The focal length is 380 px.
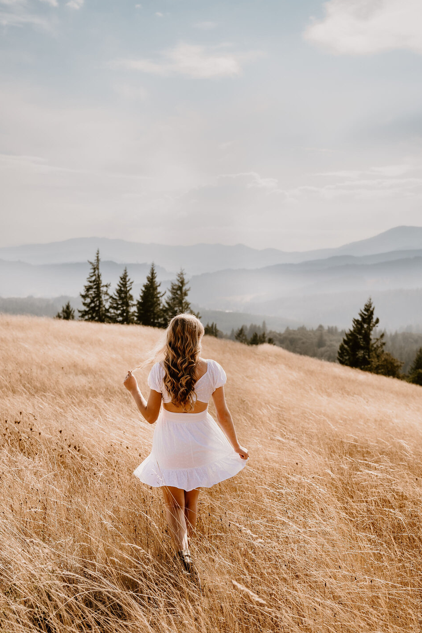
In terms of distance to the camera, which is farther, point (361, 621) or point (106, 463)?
point (106, 463)

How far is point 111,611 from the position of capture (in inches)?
104

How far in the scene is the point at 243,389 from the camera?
1064 centimetres

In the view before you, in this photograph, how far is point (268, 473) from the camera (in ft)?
16.5

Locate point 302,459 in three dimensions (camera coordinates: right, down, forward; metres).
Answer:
(1.34, 2.12, 5.54)

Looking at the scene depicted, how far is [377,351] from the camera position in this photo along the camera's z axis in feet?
182

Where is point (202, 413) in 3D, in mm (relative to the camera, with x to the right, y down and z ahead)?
(-81, 968, 3694)

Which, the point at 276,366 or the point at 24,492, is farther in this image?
the point at 276,366

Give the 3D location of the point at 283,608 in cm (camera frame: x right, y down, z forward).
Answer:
(52, 208, 259)

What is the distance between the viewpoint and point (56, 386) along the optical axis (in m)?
8.44

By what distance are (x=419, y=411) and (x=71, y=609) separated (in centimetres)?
1168

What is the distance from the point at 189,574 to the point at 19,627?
127cm

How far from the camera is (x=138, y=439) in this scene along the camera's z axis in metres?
5.88

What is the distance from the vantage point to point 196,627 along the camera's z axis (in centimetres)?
246

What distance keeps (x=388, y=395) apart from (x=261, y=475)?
37.6 feet

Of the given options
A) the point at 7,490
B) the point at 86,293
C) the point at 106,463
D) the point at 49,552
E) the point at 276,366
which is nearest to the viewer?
the point at 49,552

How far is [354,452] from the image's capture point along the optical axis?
20.1ft

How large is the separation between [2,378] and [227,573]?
23.6ft

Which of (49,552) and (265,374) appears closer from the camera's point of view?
(49,552)

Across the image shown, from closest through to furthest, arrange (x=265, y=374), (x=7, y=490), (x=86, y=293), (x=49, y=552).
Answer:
1. (x=49, y=552)
2. (x=7, y=490)
3. (x=265, y=374)
4. (x=86, y=293)

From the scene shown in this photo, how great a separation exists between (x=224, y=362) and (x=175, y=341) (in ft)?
40.7

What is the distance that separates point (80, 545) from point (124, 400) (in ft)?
16.7

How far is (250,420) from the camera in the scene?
24.9ft
